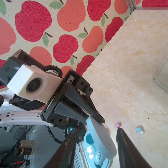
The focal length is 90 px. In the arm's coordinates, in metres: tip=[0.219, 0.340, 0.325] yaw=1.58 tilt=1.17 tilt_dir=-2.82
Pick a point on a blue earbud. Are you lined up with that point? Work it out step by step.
Blue earbud: pixel (139, 129)
Where the gripper would land if lowered vertically: (152, 146)
Offset right in the image ≈ -0.026 m
Offset up in the image ≈ 0.047 m
Image right, in the arm's axes = (cos(yaw), sin(yaw)) = (cos(1.58), sin(1.58)) = (-0.009, 1.000)
Image up, in the arm's axes = (-sin(yaw), cos(yaw)) = (-1.000, -0.009)
Move = offset right × image right + offset up × image up = -0.026 × (-0.009, 1.000) + 0.047 × (-1.000, -0.009) = (-0.047, -0.026) m
Goal = tip + move = (0.219, 0.340) + (-0.047, -0.026) = (0.172, 0.314) m
Length of the move = √((-0.047)² + (-0.026)²) = 0.054 m
Lined up (within 0.02 m)? 0.054 ≥ 0.02, so no
